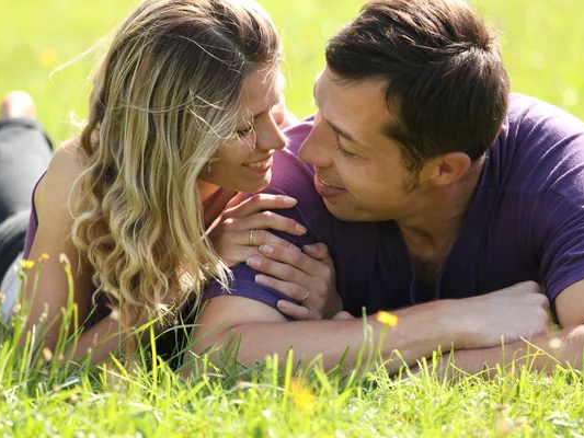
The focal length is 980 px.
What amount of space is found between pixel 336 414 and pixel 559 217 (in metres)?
1.35

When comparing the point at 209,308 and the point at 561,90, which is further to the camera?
the point at 561,90

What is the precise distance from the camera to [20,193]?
5209 mm

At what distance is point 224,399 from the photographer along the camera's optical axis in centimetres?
273

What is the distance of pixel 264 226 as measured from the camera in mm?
3673

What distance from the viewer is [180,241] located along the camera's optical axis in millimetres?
3530

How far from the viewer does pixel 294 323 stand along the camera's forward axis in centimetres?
340

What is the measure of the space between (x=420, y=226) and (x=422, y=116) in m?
0.54

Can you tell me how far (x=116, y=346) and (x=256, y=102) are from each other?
39.1 inches

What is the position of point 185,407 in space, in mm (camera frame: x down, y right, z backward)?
(537, -302, -2794)

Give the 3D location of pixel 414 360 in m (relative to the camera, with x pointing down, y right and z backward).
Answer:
(0.49, 0.42, -3.37)

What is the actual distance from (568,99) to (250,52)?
433 cm

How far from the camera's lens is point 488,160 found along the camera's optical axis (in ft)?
12.5

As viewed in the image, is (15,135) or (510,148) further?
(15,135)

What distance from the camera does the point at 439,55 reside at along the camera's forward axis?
3496 mm

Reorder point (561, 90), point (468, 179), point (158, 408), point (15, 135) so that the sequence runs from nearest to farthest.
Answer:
1. point (158, 408)
2. point (468, 179)
3. point (15, 135)
4. point (561, 90)

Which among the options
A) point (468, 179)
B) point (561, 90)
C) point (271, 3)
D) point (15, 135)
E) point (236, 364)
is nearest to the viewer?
point (236, 364)

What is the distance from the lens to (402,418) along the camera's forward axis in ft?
9.27

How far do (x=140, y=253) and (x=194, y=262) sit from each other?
197 mm

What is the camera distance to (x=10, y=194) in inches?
204

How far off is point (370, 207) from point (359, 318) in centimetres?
43

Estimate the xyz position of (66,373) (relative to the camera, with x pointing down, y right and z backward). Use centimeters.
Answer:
(48, -70, -305)
